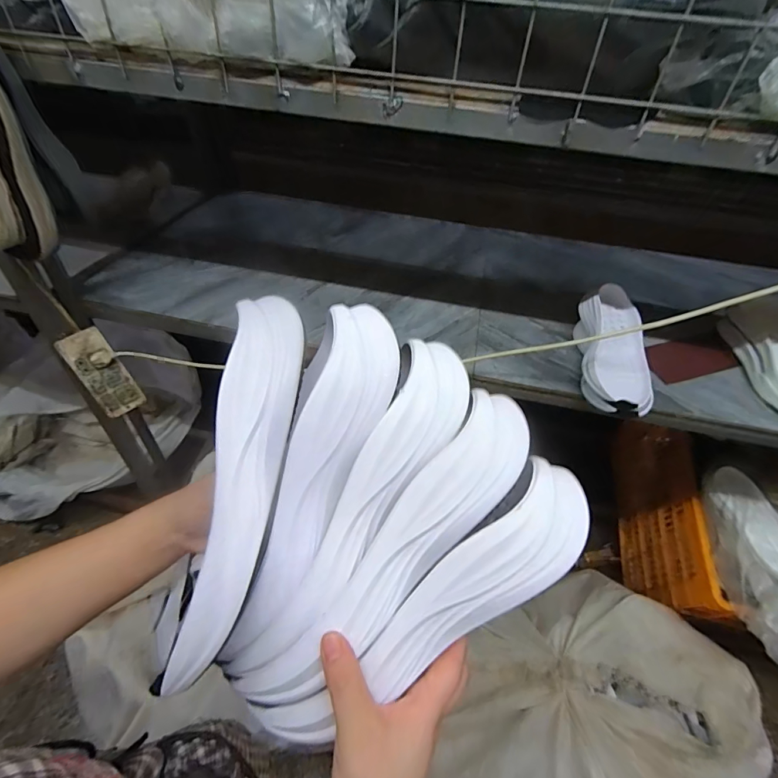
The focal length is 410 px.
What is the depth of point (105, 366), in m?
0.820
